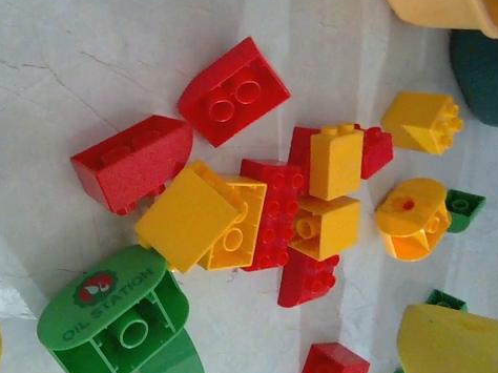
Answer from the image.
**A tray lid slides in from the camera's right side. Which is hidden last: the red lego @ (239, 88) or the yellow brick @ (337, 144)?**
the red lego

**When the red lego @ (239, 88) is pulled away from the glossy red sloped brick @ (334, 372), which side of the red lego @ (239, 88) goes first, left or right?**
left

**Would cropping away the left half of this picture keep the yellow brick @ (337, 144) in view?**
yes

